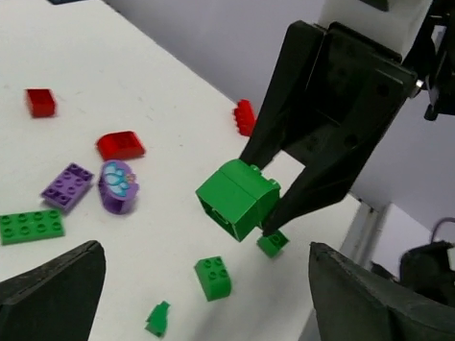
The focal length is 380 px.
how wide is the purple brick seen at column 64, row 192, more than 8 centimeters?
no
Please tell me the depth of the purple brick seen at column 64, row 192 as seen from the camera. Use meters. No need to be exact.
0.44 meters
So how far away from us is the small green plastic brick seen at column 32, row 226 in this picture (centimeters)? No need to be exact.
41 centimeters
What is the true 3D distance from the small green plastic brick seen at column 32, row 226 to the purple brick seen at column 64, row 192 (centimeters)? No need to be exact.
5 centimeters
